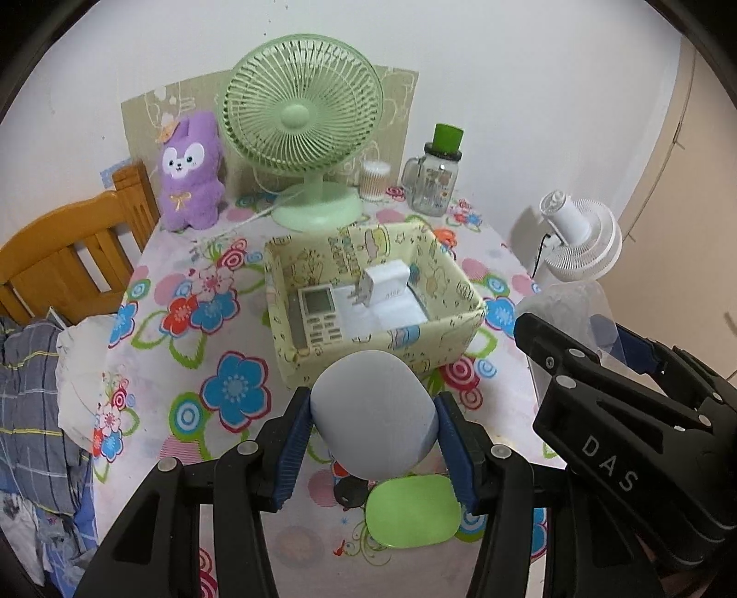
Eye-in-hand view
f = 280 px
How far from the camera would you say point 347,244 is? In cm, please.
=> 32.2 cm
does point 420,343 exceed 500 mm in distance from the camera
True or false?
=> False
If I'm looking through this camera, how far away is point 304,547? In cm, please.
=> 19.2 cm
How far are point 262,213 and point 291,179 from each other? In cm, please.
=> 12.3 cm
